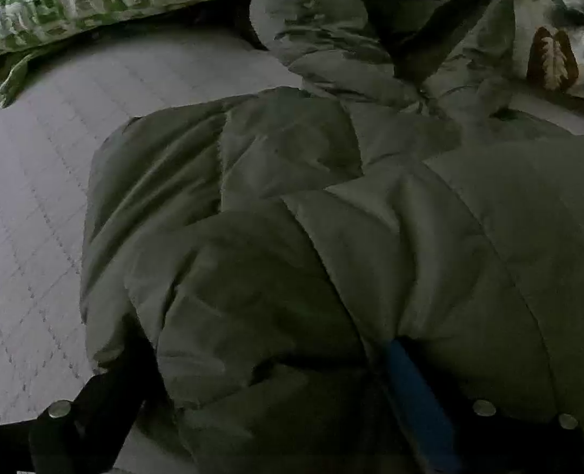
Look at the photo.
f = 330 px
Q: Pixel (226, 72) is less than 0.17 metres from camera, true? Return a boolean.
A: false
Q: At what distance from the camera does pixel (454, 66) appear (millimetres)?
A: It's 244 millimetres away.
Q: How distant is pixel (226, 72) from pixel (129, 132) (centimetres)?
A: Somewhere around 18.7 centimetres.
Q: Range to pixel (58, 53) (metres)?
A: I'd say 0.296 metres.
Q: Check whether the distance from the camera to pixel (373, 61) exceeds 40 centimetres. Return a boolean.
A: false
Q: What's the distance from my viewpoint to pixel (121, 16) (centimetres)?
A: 25.9 centimetres or so.
